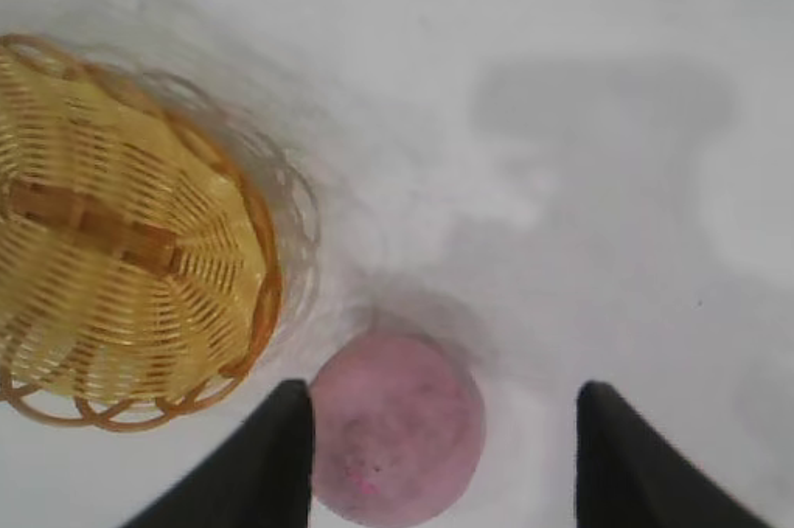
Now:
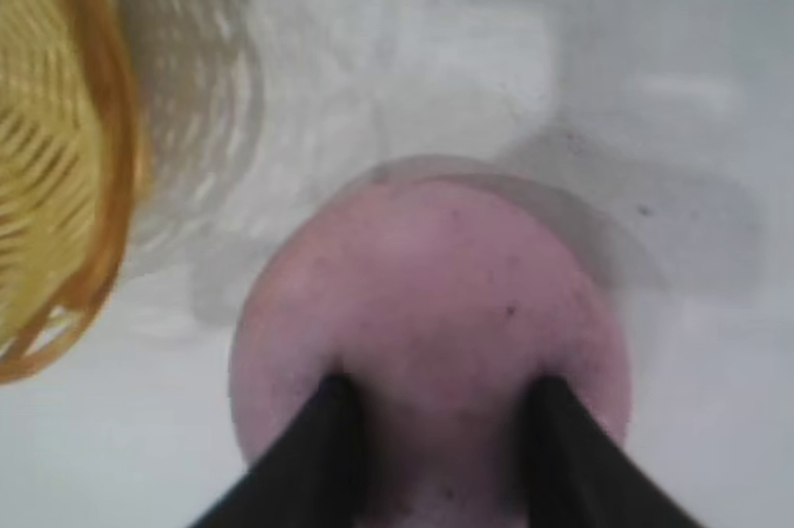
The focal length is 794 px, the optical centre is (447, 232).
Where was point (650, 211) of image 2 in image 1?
[499, 355]
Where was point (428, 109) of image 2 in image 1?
[399, 299]
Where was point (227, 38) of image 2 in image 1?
[305, 259]
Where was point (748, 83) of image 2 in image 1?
[541, 299]
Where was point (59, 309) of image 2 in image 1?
[219, 379]
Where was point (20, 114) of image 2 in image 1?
[198, 287]
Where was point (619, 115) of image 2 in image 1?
[486, 309]
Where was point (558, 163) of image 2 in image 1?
[458, 329]
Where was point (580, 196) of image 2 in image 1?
[467, 345]
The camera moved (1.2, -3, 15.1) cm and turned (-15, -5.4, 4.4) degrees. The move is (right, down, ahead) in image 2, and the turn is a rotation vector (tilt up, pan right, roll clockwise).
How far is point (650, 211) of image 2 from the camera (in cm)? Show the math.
In image 1: (499, 355)
Lens distortion: small
Corrected for the turn = (499, 355) rotated by (15, 5.4, -4.4) degrees = (576, 139)
Disparity in x = 576 - 650 = -74 px
Pixels from centre = 576 - 447 = 129 px
Depth = (focal length * move right - pixels from centre * move ahead) / disparity = (794 * 1.2 - 129 * 15.1) / (-74) = (952.8 - 1947.9) / (-74) = -995.1 / (-74) = 13.4 cm
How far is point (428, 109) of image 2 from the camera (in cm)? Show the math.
In image 1: (399, 299)
Lens distortion: small
Corrected for the turn = (399, 299) rotated by (15, 5.4, -4.4) degrees = (471, 90)
Disparity in x = 471 - 428 = 43 px
Pixels from centre = 471 - 447 = 24 px
Depth = (focal length * move right - pixels from centre * move ahead) / disparity = (794 * 1.2 - 24 * 15.1) / 43 = (952.8 - 362.4) / 43 = 590.4 / 43 = 13.7 cm
